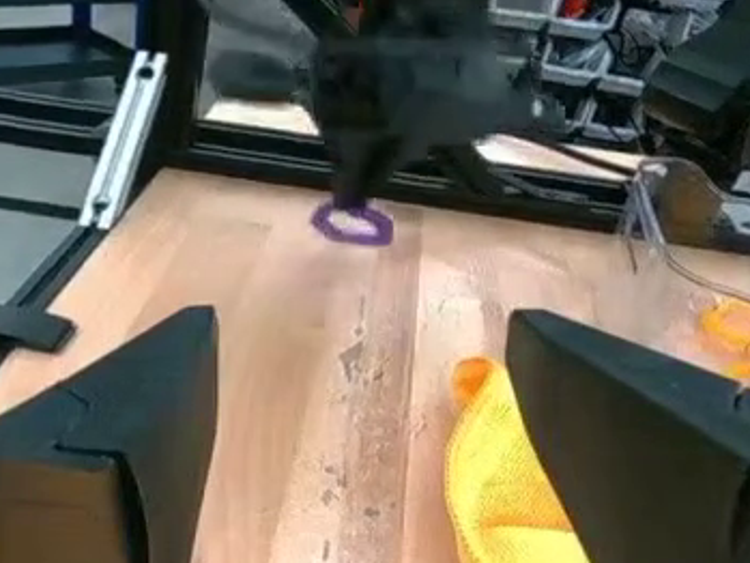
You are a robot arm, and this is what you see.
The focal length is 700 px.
the cloth located at (x=521, y=555) forward distance from tips along the tool axis = 12.3 centimeters.
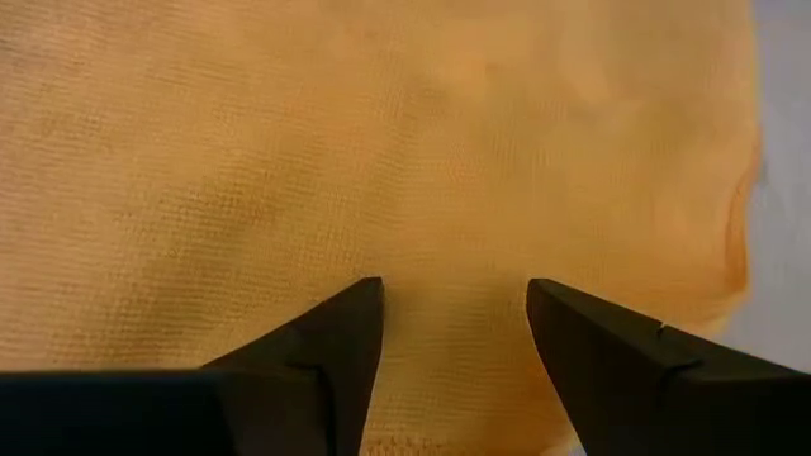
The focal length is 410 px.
the cloth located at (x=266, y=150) forward distance from tips along the tool axis = 1.4 centimeters.
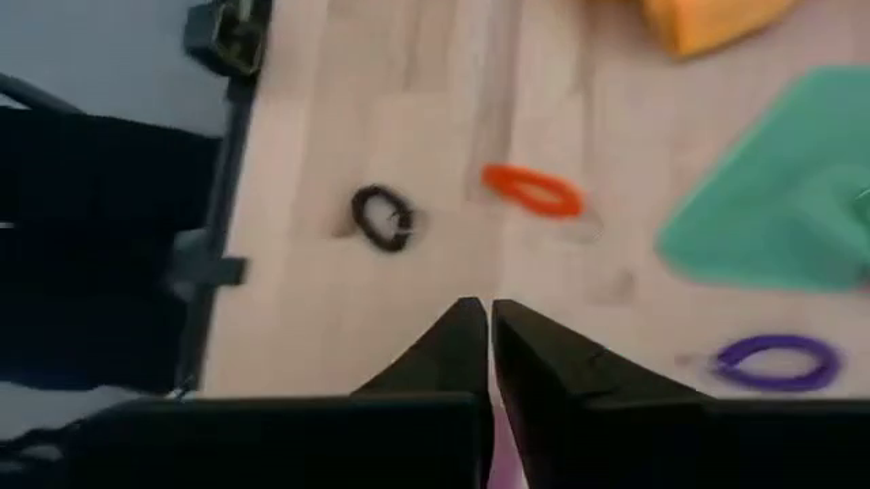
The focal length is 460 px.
the soft green woven cloth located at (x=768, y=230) forward distance from tips along the tool axis = 14.7 centimeters.
